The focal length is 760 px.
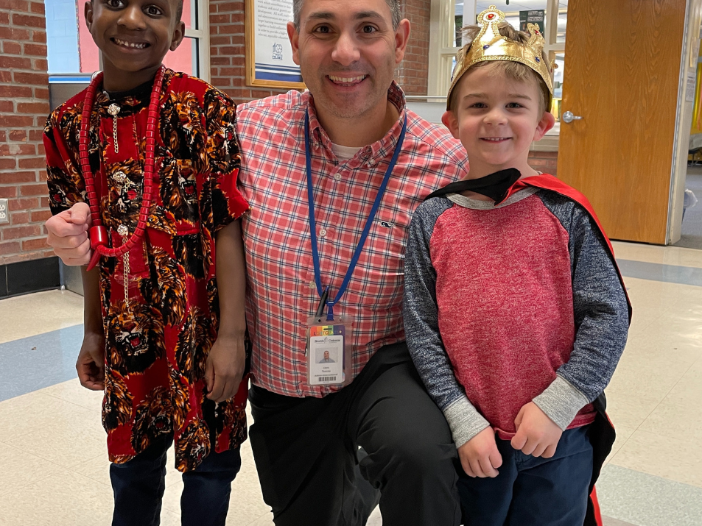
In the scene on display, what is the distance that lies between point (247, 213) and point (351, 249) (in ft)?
0.69

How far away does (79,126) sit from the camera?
1.37 m

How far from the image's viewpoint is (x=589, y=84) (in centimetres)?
593

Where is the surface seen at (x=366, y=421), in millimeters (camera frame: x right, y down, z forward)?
(26, 262, 1253)

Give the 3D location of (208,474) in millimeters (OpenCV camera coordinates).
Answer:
(-264, 393, 1409)

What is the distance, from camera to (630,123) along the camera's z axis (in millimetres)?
5797

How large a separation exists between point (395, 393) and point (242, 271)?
14.7 inches

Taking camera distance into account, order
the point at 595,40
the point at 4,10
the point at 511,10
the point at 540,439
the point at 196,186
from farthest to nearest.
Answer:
the point at 511,10 > the point at 595,40 > the point at 4,10 > the point at 196,186 > the point at 540,439

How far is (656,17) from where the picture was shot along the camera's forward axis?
5556mm

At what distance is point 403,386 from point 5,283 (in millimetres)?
3301

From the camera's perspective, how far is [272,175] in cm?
145

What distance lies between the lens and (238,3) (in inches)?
205

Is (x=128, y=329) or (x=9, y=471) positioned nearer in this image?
(x=128, y=329)

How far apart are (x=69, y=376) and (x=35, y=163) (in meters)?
1.57

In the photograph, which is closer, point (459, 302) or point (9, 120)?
point (459, 302)

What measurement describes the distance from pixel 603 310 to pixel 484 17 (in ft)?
1.75

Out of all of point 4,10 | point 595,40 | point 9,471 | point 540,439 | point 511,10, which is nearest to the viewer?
point 540,439

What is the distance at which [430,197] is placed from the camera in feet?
4.27

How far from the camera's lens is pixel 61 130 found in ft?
4.54

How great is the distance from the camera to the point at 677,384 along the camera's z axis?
9.27 ft

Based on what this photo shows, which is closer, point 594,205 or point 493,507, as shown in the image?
point 493,507

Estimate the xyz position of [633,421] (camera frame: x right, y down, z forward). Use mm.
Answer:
(938, 527, 2494)

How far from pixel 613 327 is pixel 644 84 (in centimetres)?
509
